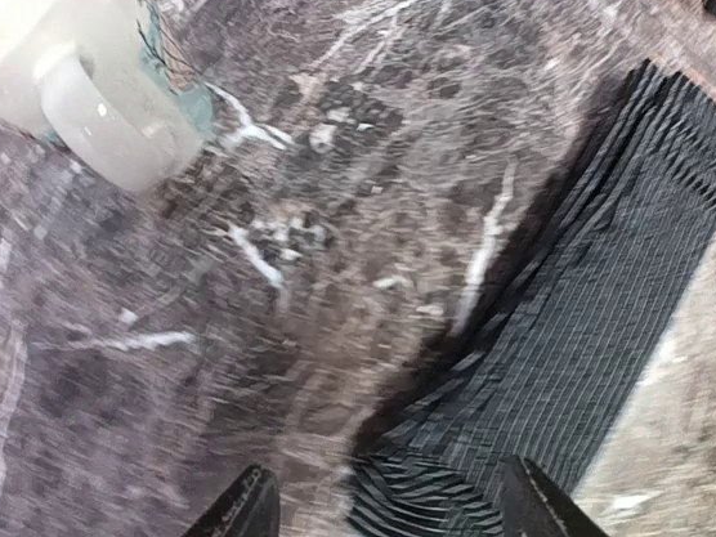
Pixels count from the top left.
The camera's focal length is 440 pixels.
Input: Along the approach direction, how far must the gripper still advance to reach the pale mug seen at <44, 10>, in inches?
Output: 2.0 inches
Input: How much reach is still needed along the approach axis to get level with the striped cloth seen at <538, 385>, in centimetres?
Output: 7.6 centimetres
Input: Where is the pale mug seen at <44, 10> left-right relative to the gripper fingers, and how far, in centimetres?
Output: Left 10.4 centimetres
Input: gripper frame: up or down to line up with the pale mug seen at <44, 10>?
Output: Up
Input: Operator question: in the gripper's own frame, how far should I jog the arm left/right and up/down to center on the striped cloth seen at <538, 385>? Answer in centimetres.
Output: Right 6.5 centimetres; down 3.8 centimetres
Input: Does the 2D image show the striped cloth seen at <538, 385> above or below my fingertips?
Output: Above
